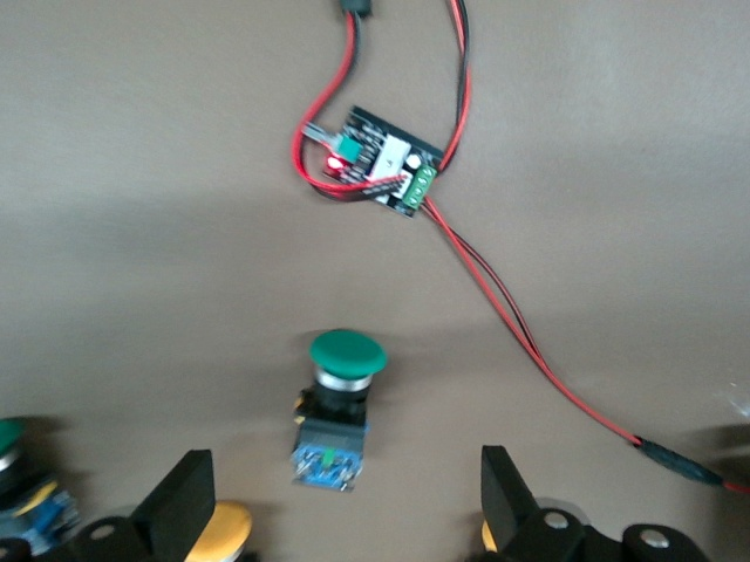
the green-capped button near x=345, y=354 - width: 3.7 centimeters.
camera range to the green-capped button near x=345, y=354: 22.4 centimeters.
